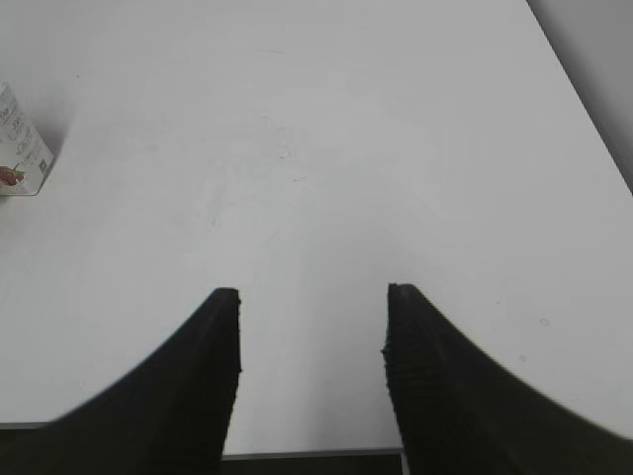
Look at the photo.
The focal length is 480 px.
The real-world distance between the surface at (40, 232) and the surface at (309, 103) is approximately 28.3cm.
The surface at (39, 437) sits 6.4cm from the camera.
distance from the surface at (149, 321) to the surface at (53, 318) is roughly 7.4cm
